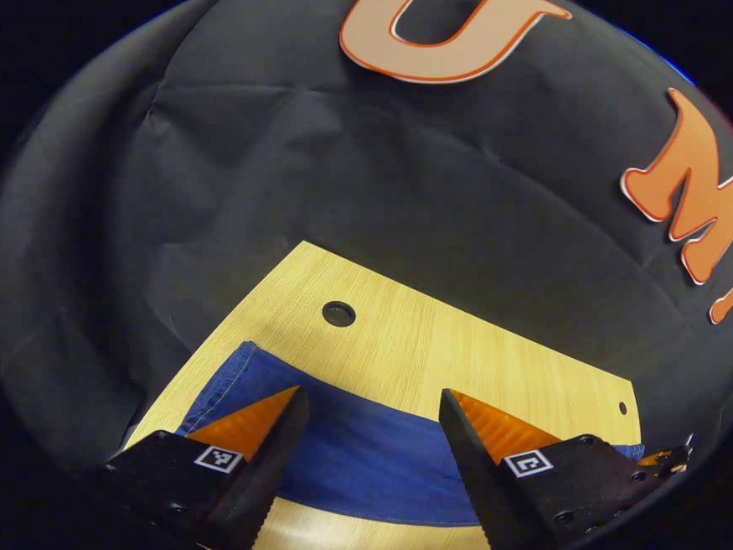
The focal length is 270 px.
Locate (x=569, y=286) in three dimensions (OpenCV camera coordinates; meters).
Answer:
(0.389, 0.021, 0.410)

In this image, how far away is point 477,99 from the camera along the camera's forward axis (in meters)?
0.275

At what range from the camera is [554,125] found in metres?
0.251

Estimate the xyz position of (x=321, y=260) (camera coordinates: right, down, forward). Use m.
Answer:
(-0.100, -0.037, 0.584)

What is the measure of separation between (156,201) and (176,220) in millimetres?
73

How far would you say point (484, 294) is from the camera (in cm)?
52.7

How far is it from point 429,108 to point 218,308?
71.3cm

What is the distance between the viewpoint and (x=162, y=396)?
0.232m

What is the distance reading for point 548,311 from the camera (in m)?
0.481

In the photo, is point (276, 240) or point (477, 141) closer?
point (477, 141)

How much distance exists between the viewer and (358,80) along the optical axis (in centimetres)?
32.1

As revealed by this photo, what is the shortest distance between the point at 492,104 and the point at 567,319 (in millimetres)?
511

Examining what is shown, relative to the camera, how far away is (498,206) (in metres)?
0.377

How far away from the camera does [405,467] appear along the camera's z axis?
25.9 centimetres

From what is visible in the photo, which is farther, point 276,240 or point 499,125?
point 276,240

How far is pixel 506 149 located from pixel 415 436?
1.573 ft

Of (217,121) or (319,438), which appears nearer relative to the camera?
(319,438)
